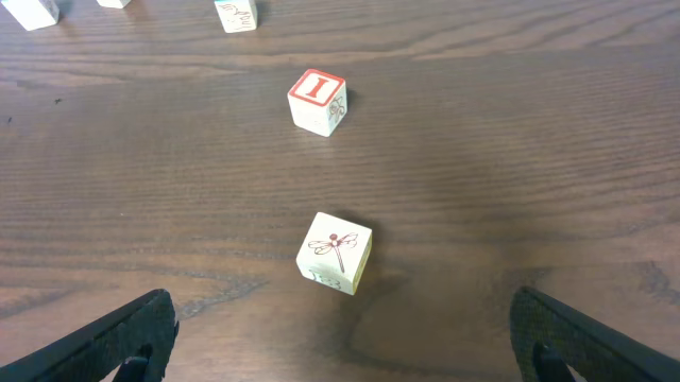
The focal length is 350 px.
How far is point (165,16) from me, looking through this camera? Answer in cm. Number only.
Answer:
34.1
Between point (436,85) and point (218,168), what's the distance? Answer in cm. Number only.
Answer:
17.5
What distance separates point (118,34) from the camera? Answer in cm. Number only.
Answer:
33.1
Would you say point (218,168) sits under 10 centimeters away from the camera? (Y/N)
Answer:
N
